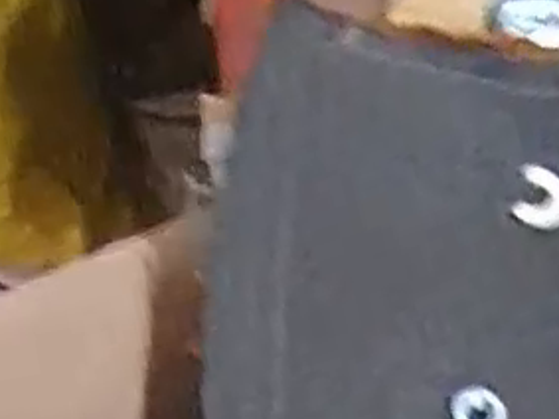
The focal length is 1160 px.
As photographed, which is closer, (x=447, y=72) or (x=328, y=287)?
(x=328, y=287)

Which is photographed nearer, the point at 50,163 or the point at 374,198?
the point at 374,198

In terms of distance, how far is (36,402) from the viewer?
0.358m

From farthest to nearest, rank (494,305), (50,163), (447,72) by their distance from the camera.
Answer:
(50,163) > (447,72) > (494,305)

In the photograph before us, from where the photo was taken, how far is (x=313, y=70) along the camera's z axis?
0.340 metres

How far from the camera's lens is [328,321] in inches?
12.34

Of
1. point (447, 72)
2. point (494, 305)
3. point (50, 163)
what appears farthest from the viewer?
point (50, 163)

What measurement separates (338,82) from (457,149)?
4.0cm

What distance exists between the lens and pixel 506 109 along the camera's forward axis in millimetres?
351

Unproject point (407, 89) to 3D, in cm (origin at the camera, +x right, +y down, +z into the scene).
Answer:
(3.8, -3.5, 34.6)

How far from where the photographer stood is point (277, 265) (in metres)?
0.321

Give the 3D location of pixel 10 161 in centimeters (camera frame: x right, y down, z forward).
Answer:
(-18.9, -3.4, 82.9)

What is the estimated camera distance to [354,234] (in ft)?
1.066

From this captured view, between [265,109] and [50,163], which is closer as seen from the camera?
[265,109]

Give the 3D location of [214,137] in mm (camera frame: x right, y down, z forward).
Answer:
(-20, -22, 354)

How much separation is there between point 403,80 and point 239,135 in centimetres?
5.2

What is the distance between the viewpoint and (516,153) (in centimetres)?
34.3

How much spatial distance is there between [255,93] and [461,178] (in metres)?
0.066

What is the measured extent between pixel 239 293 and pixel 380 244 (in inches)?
1.64

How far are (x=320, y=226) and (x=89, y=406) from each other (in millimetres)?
92

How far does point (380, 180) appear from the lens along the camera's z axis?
33.2 cm

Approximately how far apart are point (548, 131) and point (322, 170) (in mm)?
71

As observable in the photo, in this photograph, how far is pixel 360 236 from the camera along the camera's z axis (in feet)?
1.065
